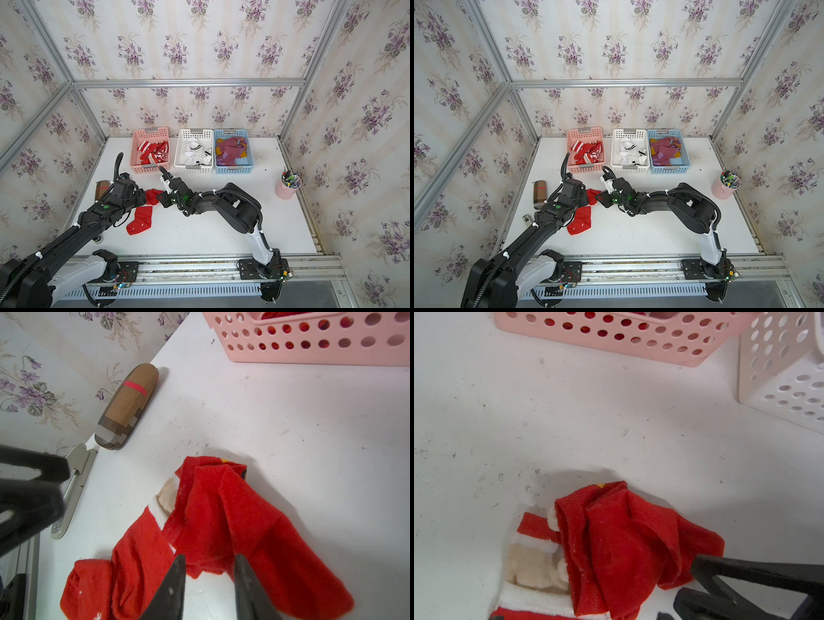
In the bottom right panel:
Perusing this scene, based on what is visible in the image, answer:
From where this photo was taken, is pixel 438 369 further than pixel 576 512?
Yes

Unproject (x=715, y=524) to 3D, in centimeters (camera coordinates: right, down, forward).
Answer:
(8.0, 4.7, 24.0)

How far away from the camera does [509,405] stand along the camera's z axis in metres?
0.206

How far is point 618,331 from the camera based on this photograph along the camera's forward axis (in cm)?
22.5

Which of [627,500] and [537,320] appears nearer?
[627,500]

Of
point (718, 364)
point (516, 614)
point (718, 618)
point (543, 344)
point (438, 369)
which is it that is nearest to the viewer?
point (718, 618)

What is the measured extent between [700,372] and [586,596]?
8.77 inches

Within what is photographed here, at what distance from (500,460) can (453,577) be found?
0.082m

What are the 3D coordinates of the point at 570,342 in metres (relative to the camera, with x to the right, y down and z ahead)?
(-0.044, -0.101, 0.235)

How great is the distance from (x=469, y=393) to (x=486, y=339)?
49 mm

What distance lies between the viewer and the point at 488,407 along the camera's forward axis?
20.0cm

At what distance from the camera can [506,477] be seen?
0.190 metres

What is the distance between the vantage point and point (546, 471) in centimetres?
20.2

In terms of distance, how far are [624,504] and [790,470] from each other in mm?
190

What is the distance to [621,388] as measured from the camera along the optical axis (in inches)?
9.69

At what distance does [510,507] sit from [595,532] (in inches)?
2.63

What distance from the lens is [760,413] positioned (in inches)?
11.46

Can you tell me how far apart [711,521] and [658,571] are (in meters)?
0.078

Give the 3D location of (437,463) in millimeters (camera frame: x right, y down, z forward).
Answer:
(-132, -2, 176)

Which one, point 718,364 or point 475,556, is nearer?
point 475,556

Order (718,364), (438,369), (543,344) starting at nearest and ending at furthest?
(438,369) < (543,344) < (718,364)

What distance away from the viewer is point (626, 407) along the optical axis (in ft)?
0.795

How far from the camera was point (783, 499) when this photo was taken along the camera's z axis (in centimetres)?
27.1
